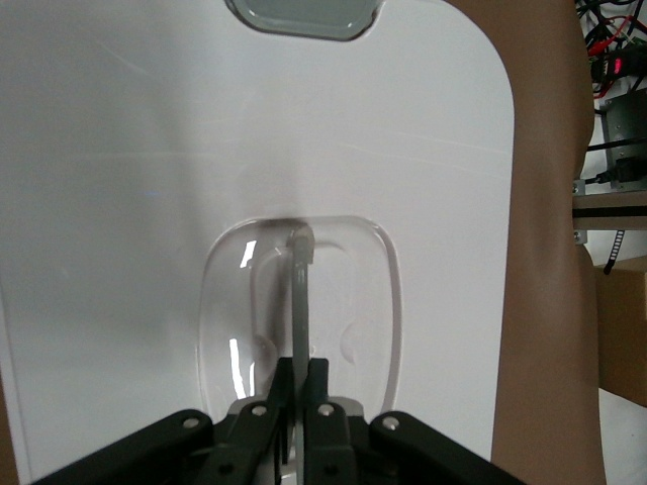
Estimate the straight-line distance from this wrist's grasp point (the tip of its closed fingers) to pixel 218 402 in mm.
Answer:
42

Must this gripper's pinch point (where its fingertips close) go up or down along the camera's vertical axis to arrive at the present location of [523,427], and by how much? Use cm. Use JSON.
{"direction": "down", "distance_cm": 15.5}

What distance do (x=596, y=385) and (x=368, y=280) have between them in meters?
0.49

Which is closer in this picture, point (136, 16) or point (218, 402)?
point (136, 16)

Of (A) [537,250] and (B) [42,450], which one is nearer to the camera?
(B) [42,450]

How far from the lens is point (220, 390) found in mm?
177

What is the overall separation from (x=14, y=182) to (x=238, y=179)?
0.08 metres

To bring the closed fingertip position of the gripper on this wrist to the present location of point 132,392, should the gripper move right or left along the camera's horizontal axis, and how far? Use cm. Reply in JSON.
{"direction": "left", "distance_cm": 7.2}

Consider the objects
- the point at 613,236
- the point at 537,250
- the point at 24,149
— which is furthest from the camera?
the point at 613,236

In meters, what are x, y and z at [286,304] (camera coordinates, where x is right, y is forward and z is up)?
(-0.018, 0.178, -0.026)

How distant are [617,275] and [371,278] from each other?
0.44 m

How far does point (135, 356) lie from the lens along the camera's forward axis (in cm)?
16.3

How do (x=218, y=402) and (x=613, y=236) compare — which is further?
(x=613, y=236)

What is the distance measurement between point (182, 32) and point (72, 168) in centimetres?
6.8

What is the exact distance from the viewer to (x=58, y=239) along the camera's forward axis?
14.9 centimetres

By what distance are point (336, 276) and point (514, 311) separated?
1.115ft

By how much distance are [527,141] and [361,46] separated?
1.125 ft

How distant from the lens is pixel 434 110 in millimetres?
193

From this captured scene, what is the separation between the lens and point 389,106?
18.6cm

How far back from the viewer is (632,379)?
480 mm

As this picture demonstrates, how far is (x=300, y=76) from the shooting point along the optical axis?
0.560 ft

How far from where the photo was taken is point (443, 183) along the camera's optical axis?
7.95 inches

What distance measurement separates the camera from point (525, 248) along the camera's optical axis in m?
0.45

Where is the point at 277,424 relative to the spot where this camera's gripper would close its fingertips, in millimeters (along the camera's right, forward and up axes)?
(-4, -50, 10)

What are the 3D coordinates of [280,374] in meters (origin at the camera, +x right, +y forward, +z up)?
(-0.017, 0.146, -0.048)

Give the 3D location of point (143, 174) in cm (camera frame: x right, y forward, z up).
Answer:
(-7.4, 15.6, 2.9)

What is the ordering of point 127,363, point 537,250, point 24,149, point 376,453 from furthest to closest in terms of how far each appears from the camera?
point 537,250 → point 127,363 → point 24,149 → point 376,453
